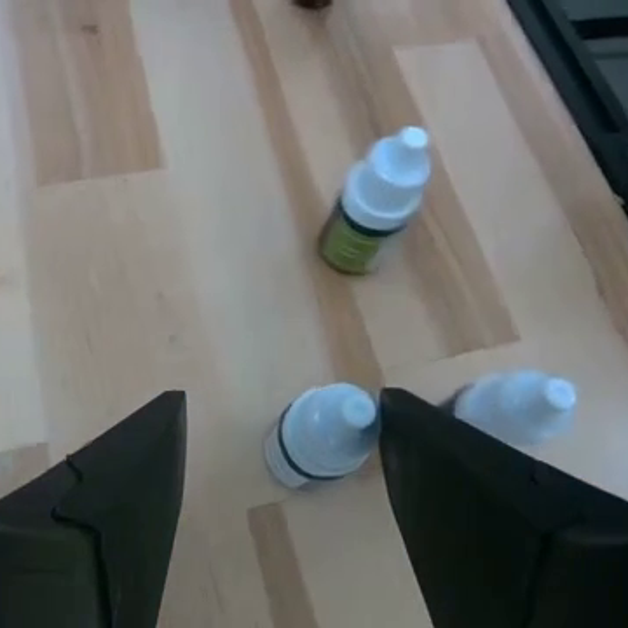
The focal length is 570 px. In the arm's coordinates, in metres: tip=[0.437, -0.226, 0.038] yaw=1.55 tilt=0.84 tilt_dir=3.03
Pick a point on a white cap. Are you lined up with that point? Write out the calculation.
White cap: at (318, 438)
Spot straight below the gripper: (276, 437)
Error right in the picture ≈ 0.007 m
Error up in the picture ≈ -0.003 m
Picture right, in the arm's axes = (cos(yaw), sin(yaw)) = (cos(1.55), sin(1.55)) = (0.021, 1.000)
Picture up, in the arm's axes = (-sin(yaw), cos(yaw)) = (-1.000, 0.021)
Move = error right · picture right + error up · picture up = 0.007 · (0.021, 1.000) + (-0.003) · (-1.000, 0.021) = (0.003, 0.007) m
Goal = tip + move = (0.437, -0.226) + (0.003, 0.007) = (0.440, -0.219) m
Length of the move = √(0.003² + 0.007²) = 0.008 m
Lined up (within 0.02 m)? 0.008 < 0.02, so yes
